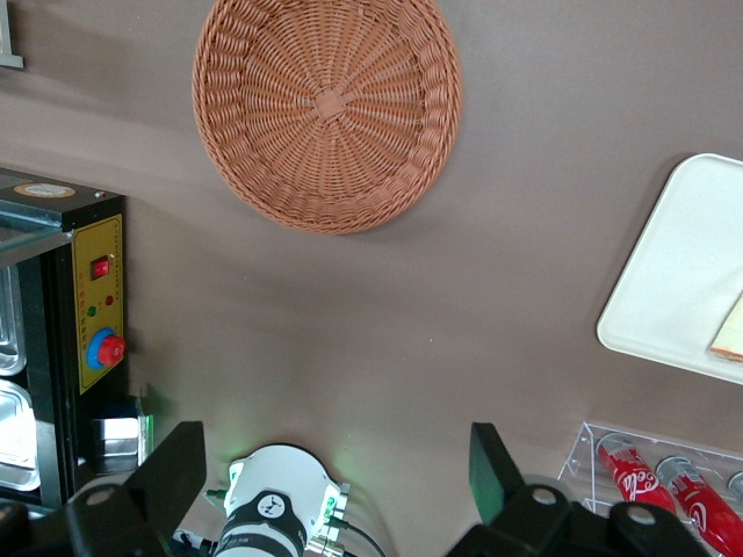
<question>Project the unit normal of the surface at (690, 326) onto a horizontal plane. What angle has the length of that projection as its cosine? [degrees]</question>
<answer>90°.</answer>
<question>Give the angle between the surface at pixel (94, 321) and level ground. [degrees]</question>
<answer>87°.</answer>
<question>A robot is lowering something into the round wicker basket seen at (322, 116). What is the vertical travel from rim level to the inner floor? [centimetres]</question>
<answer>4.5 centimetres.</answer>
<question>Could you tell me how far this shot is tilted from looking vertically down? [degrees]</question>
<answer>21°.</answer>
